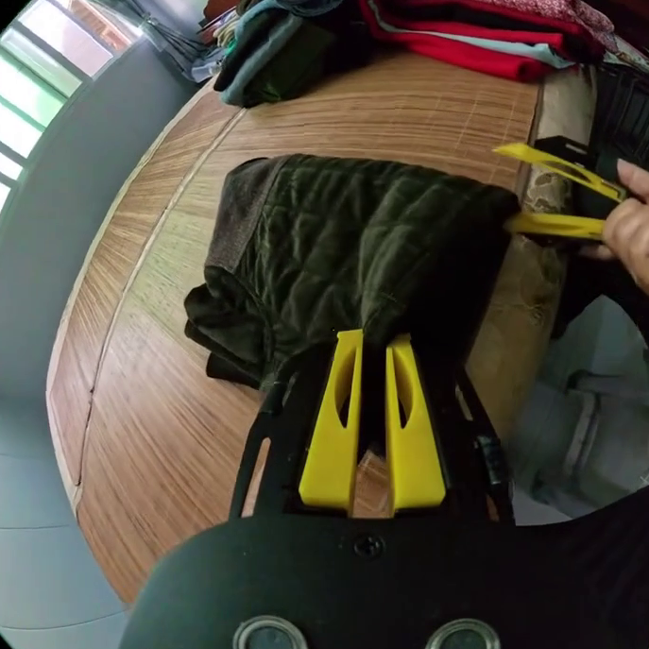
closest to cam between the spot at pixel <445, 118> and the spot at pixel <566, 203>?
spot at pixel <566, 203>
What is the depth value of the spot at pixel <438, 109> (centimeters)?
50.8
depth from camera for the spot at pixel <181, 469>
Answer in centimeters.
54.2
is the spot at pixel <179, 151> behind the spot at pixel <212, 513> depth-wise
Yes.
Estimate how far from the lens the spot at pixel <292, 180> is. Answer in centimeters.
44.3
